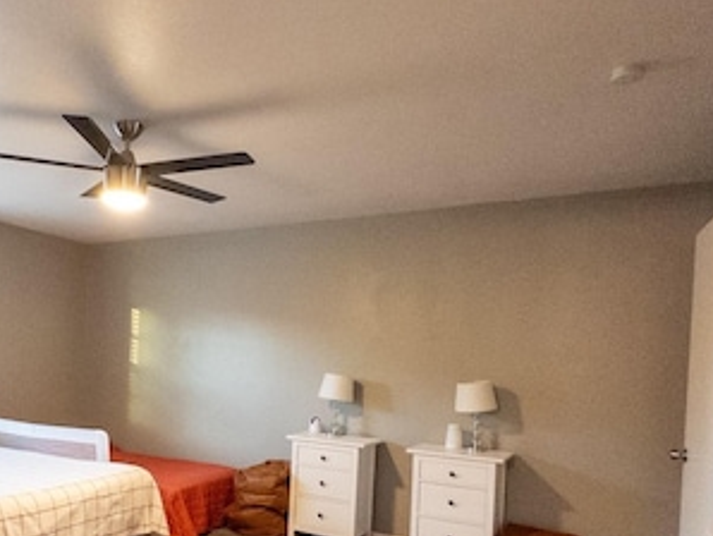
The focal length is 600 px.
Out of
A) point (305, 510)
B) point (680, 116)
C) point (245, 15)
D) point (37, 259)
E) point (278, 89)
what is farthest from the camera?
point (37, 259)

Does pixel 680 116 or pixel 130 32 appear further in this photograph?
pixel 680 116

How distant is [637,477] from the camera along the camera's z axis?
3.83 m

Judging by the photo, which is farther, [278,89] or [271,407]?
[271,407]

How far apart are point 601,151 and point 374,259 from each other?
5.26 feet

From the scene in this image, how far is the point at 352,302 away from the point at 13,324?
9.35 ft

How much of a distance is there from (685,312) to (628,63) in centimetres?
187

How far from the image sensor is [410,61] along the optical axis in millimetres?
2458

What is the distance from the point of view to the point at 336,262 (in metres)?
4.69

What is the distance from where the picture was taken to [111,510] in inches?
116

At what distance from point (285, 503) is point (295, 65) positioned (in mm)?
2987

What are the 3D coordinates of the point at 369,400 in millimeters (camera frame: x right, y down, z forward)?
(62, 985, 4448)

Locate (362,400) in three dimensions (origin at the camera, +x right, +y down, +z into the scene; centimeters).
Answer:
(1, 99, 446)

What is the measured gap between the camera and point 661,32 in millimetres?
2405

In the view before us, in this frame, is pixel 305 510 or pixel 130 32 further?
pixel 305 510

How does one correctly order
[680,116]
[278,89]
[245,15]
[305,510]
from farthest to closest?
[305,510], [680,116], [278,89], [245,15]

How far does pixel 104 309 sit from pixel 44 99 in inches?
125

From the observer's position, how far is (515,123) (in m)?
3.08

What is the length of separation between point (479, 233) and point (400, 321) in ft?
2.49

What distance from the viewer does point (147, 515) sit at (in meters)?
3.19

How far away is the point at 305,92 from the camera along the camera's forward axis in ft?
8.69

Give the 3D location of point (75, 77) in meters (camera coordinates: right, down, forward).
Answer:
(-1.13, -0.75, 2.36)

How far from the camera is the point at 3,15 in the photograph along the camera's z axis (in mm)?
1933
